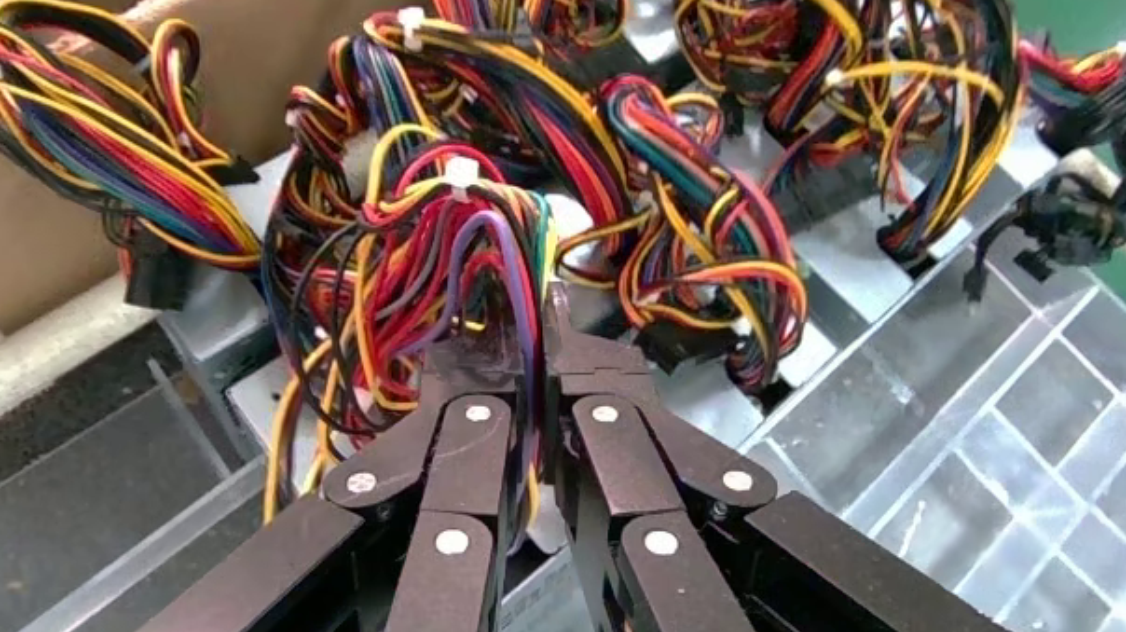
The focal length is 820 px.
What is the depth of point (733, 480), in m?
0.101
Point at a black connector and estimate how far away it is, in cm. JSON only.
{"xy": [161, 265], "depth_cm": 27.6}
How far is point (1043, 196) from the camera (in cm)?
44.4
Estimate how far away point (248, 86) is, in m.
0.349
